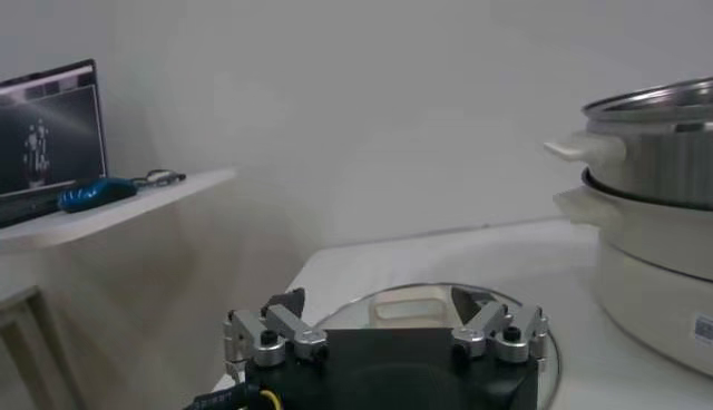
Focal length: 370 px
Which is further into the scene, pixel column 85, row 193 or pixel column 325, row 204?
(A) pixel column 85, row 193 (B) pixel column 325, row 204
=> B
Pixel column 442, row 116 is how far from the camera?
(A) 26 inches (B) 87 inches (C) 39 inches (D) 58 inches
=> A
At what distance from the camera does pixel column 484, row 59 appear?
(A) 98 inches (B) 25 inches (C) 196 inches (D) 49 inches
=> B
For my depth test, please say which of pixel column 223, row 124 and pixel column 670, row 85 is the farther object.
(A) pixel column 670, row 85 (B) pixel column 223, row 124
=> B
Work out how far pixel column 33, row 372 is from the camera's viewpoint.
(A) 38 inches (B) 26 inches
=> A
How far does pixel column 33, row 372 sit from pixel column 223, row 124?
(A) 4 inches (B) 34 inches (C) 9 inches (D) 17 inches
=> B
